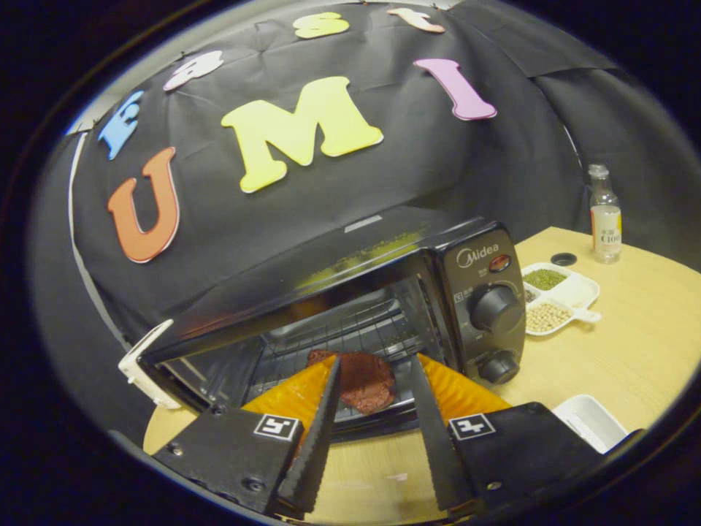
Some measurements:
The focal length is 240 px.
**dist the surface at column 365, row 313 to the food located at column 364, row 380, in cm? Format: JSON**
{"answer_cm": 16.8}

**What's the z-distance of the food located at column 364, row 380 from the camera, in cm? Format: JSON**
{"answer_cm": 18.6}

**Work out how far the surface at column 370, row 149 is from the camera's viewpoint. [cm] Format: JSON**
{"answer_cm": 47.4}

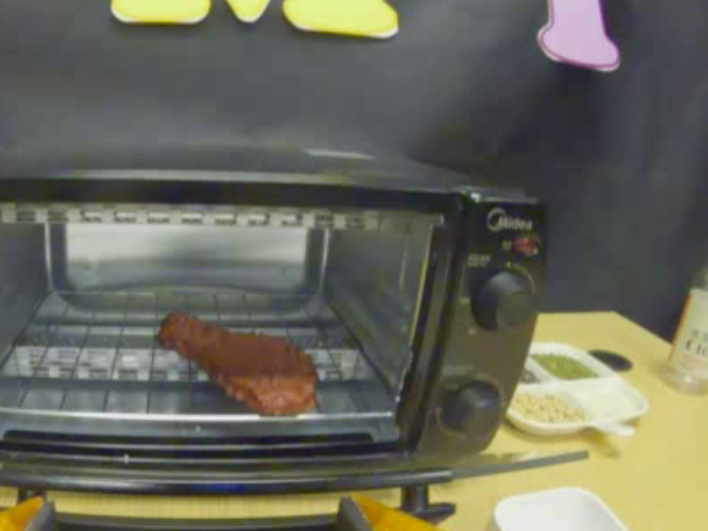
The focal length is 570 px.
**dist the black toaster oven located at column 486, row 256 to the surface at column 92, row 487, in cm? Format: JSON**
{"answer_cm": 24.9}

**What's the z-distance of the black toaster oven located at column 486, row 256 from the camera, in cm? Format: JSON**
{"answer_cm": 28.8}

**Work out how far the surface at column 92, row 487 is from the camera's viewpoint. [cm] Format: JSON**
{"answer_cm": 25.6}

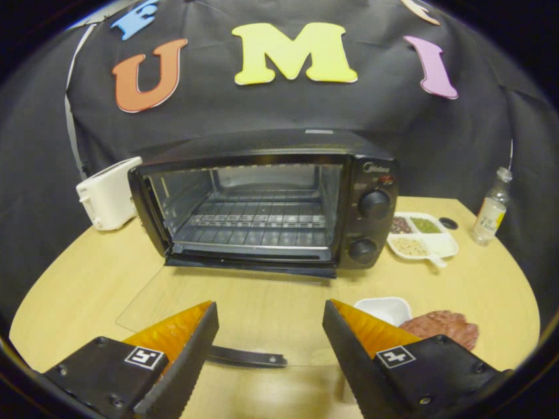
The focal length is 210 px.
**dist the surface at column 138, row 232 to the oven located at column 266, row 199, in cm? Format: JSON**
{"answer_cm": 32.2}

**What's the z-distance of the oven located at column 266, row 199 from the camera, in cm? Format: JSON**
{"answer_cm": 43.5}

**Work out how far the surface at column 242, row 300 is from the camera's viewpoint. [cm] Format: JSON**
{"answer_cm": 25.8}

